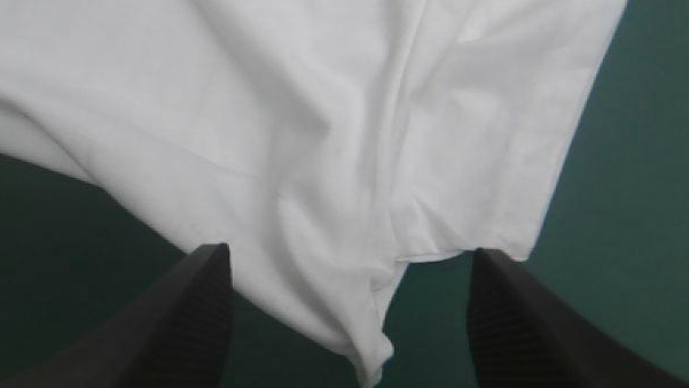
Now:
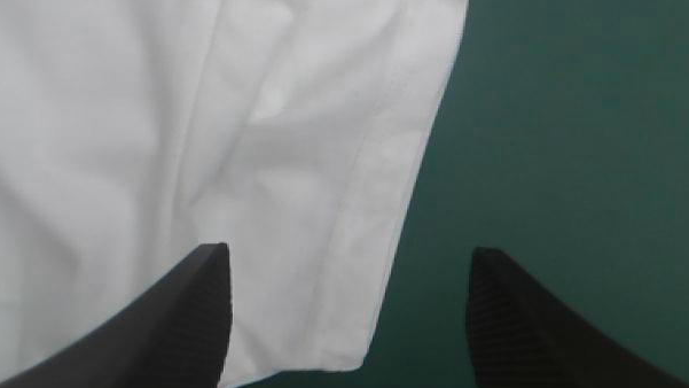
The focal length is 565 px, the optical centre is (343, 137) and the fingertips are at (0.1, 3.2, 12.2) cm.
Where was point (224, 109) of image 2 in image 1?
[440, 29]
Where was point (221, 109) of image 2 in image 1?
[438, 29]
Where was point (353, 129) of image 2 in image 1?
[534, 61]
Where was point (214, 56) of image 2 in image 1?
out of view
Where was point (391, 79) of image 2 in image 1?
[569, 23]
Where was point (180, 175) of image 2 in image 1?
[405, 74]
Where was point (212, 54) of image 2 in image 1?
out of view
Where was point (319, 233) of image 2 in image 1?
[497, 145]
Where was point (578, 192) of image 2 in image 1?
out of view
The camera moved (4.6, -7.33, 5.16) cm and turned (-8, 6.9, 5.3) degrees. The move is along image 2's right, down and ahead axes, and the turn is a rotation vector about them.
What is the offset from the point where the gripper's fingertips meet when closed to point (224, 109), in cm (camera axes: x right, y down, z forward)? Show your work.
Match in image 1: (440, 29)
Lens distortion: small
Without the rotation = (440, 29) rotated by (8, -6.9, -5.3) degrees = (359, -59)
Parallax in y = -59 - 109 = -168 px
Pixels from centre = -59 - 137 = -196 px
Depth = (focal length · move down - pixels from centre · move ahead) / parallax = (565 · (-7.33) - (-196) · 5.16) / (-168) = (-4141.45 - (-1011.36)) / (-168) = -3130.09 / (-168) = 18.6 cm
Right of the camera = (x - centre x) · depth / focal length = (224 - 343) · 18.6 / 565 = -3.9 cm
Down from the camera = (y - centre y) · depth / focal length = (109 - 137) · 18.6 / 565 = -0.9 cm
Offset = (right, down, depth) - fingertips = (-3.9, -0.9, 18.6) - (0.1, 3.2, 12.2) = (-4.0, -4.1, 6.4) cm
Between the fingers? no
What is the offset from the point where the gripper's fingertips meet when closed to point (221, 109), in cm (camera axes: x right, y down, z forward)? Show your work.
Match in image 1: (438, 29)
Lens distortion: small
Without the rotation = (438, 29) rotated by (8, -6.9, -5.3) degrees = (357, -59)
Parallax in y = -59 - 109 = -168 px
Pixels from centre = -59 - 137 = -196 px
Depth = (focal length · move down - pixels from centre · move ahead) / parallax = (565 · (-7.33) - (-196) · 5.16) / (-168) = (-4141.45 - (-1011.36)) / (-168) = -3130.09 / (-168) = 18.6 cm
Right of the camera = (x - centre x) · depth / focal length = (221 - 343) · 18.6 / 565 = -4.0 cm
Down from the camera = (y - centre y) · depth / focal length = (109 - 137) · 18.6 / 565 = -0.9 cm
Offset = (right, down, depth) - fingertips = (-4.0, -0.9, 18.6) - (0.1, 3.2, 12.2) = (-4.1, -4.1, 6.4) cm
Between the fingers? no
